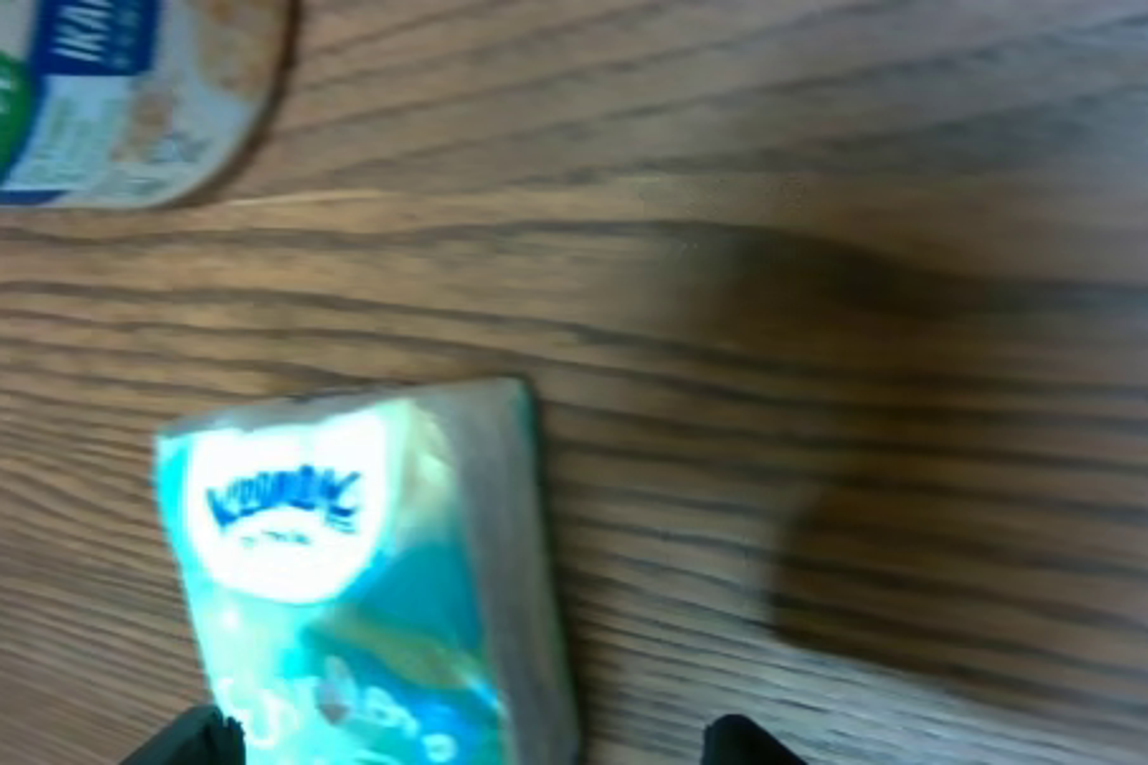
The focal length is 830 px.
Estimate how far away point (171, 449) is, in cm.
12.1
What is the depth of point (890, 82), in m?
0.093
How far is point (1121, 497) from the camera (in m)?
0.091
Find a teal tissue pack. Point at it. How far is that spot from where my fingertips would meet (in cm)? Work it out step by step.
Where the fingertips would meet: at (487, 753), depth ≈ 9.5 cm
Teal tissue pack: at (348, 502), depth ≈ 10.4 cm
Ahead = object depth - fingertip depth = 10.4 - 9.5 = 0.9 cm
Right of the fingertips ≈ -1.8 cm
Down from the fingertips ≈ -2.8 cm
Straight-line distance = sqrt(ahead^2 + right^2 + down^2) = sqrt(0.9^2 + (-1.8)^2 + (-2.8)^2) = 3.4 cm
